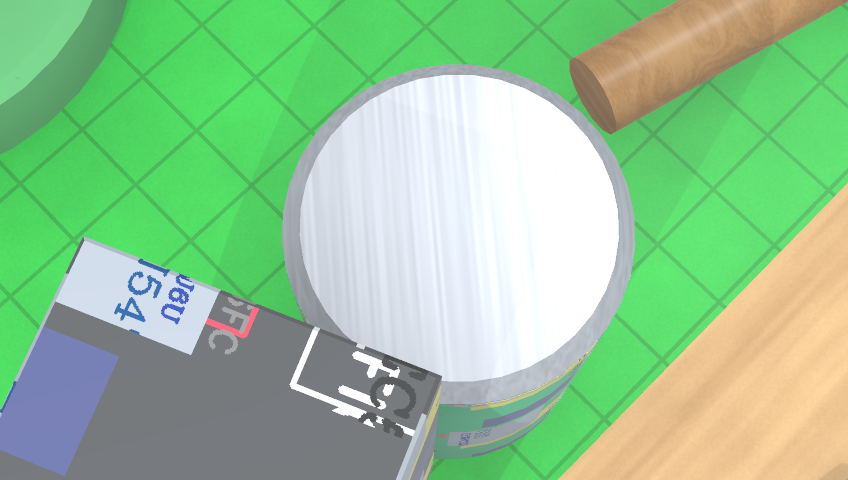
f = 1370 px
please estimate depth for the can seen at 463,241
The camera sees the can seen at 463,241 at a depth of 0.282 m.
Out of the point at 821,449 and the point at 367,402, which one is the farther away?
Checking the point at 821,449 against the point at 367,402, the farther from the camera turns out to be the point at 821,449.
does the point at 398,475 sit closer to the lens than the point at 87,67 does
Yes.
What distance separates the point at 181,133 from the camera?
The point at 181,133 is at a depth of 0.405 m.
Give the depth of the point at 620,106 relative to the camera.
In this image, the depth of the point at 620,106 is roughly 0.384 m.
